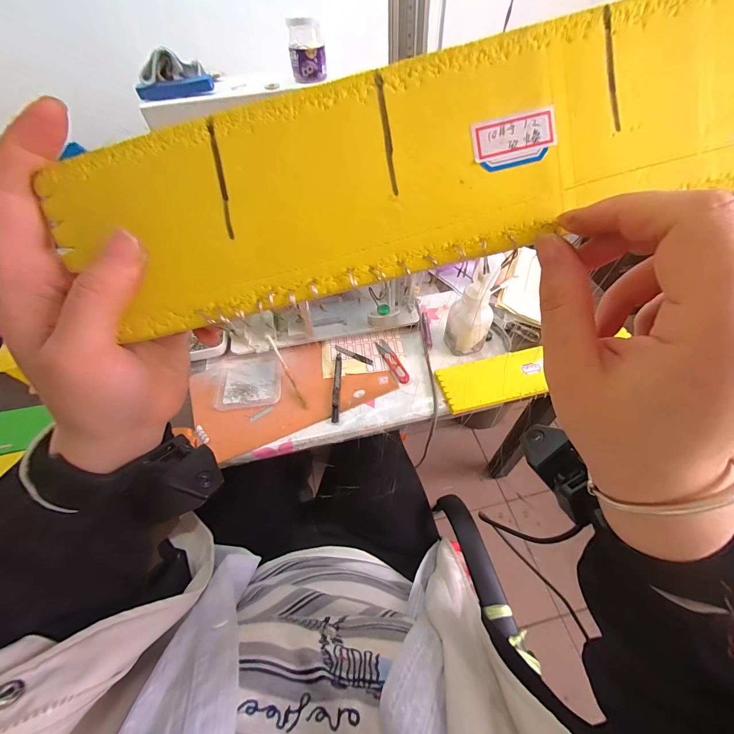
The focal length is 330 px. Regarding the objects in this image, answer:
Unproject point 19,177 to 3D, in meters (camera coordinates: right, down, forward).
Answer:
(-0.151, -0.082, 0.142)

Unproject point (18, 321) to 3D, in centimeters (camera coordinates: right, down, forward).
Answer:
(-14.8, -1.9, 13.9)

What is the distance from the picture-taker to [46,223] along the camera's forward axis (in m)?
0.150

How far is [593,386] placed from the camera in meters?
0.133

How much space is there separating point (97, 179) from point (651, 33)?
23.3 cm

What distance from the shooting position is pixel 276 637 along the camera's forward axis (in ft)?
0.799

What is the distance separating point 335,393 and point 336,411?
0.111 ft

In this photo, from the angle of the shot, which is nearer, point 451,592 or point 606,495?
point 606,495

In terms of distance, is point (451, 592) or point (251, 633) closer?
point (251, 633)

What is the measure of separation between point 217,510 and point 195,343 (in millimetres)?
297

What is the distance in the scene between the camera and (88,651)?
200 mm

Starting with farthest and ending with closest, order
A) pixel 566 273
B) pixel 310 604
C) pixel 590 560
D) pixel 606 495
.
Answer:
pixel 310 604 > pixel 590 560 > pixel 606 495 > pixel 566 273

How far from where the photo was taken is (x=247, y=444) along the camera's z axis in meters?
0.495

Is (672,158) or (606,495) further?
(606,495)

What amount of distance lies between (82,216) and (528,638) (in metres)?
0.633

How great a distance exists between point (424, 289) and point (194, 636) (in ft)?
2.025

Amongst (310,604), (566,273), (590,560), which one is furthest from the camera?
(310,604)

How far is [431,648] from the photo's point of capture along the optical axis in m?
0.234

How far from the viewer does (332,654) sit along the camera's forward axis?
0.232 metres

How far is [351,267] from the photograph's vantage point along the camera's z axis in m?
0.146

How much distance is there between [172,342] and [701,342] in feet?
0.795

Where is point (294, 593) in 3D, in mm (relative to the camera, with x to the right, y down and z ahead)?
(-72, 227, 327)

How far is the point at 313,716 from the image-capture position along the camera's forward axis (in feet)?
0.668
